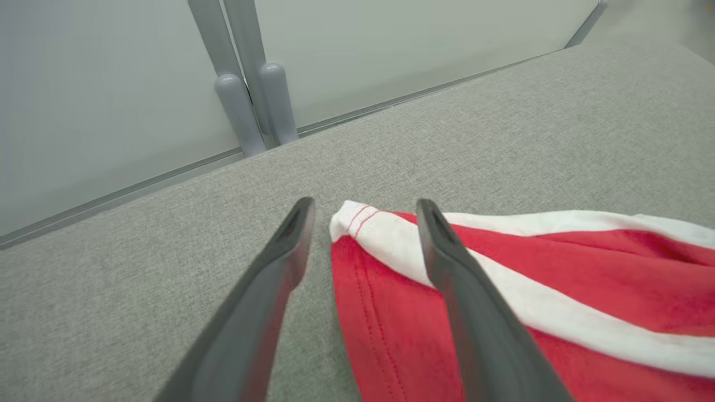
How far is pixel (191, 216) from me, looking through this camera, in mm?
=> 165 mm
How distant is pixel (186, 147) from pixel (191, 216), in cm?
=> 36.6 cm
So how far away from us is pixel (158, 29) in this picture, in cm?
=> 30.8 cm
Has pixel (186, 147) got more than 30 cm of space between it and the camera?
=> yes
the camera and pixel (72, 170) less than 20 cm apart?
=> no
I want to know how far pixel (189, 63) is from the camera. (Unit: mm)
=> 356 mm
